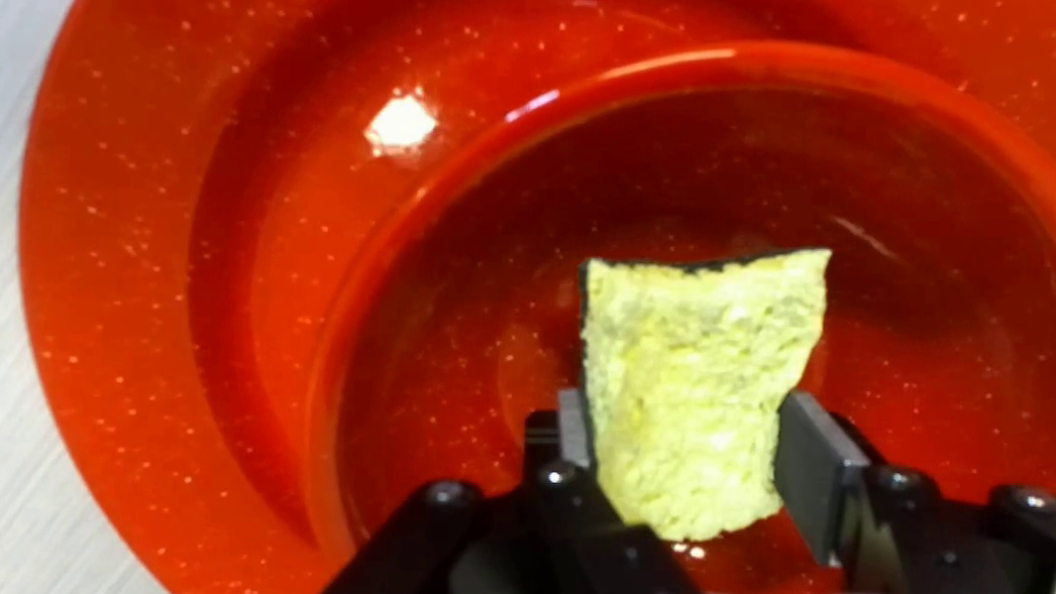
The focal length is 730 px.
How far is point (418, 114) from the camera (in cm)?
17.0
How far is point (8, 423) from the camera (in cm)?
20.3
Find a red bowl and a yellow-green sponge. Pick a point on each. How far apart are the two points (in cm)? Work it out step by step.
Red bowl: pixel (989, 297), depth ≈ 16.4 cm
Yellow-green sponge: pixel (701, 387), depth ≈ 15.6 cm
Offset in the image plane ≈ 6.9 cm
Depth offset = 16.4 - 15.6 = 0.8 cm
Distance = √(offset in the image plane² + depth offset²) = √(6.9² + 0.8²) = 6.9 cm
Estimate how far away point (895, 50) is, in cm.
16.1
